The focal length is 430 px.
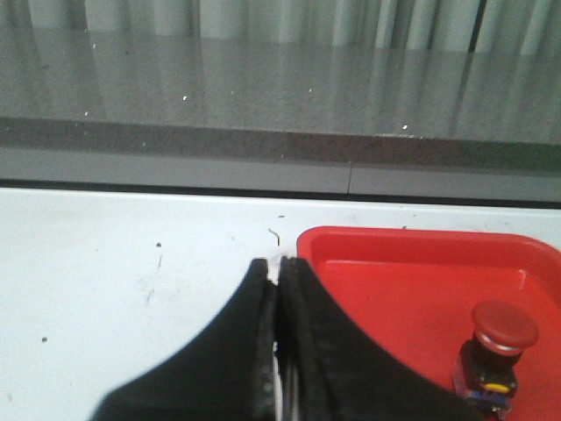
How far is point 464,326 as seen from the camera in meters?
0.371

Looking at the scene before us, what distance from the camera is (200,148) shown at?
0.527 m

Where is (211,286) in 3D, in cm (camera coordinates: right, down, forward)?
(-6.5, 8.9, 40.3)

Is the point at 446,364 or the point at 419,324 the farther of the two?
the point at 419,324

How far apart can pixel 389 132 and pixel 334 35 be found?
0.652m

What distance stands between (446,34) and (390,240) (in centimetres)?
87.0

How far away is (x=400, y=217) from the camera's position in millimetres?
534

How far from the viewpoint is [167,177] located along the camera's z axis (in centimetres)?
55.1

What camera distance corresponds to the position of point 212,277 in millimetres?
414

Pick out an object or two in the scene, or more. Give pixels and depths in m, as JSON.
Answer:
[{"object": "red button", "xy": [498, 355], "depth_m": 0.265}]

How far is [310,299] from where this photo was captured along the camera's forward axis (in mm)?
95

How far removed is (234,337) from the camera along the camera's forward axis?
3.09 inches

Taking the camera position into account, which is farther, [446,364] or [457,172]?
[457,172]

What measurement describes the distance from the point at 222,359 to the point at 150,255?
1.285 ft

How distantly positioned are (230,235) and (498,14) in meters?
0.982

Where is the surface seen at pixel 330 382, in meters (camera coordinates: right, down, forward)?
(0.007, 0.029, 0.065)

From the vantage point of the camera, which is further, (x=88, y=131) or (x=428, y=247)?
(x=88, y=131)

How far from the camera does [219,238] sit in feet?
1.553
